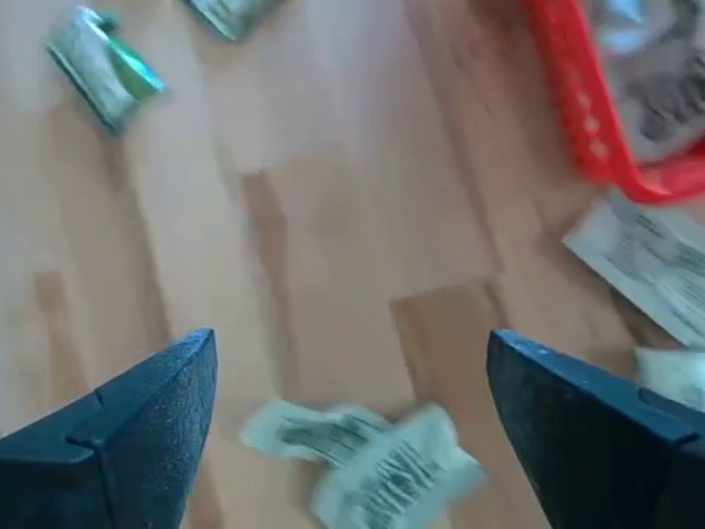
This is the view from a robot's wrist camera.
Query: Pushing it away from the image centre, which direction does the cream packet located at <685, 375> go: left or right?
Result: right
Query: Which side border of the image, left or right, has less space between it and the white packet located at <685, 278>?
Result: right
